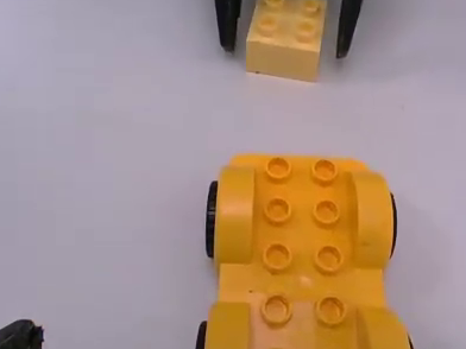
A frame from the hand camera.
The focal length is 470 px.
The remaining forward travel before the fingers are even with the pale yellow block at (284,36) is 13.8 centimetres.
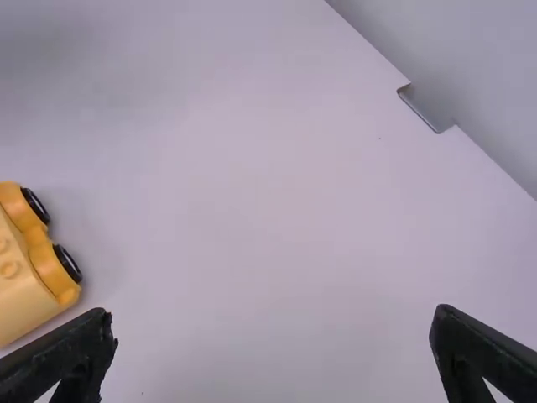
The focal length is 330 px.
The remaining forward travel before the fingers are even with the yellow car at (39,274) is 7.8 centimetres.
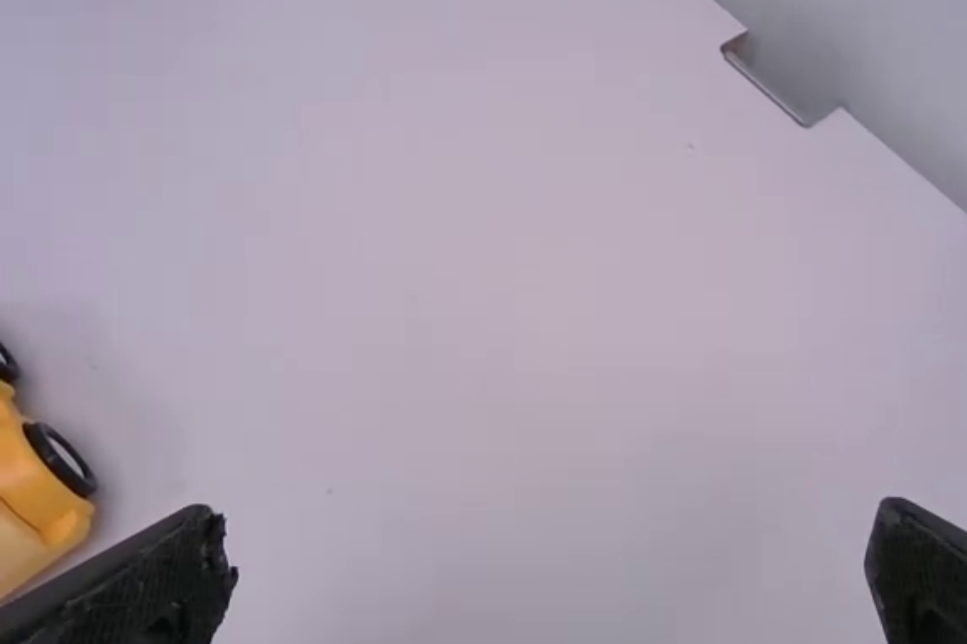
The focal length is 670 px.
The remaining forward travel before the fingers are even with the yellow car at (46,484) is 7.4 centimetres.
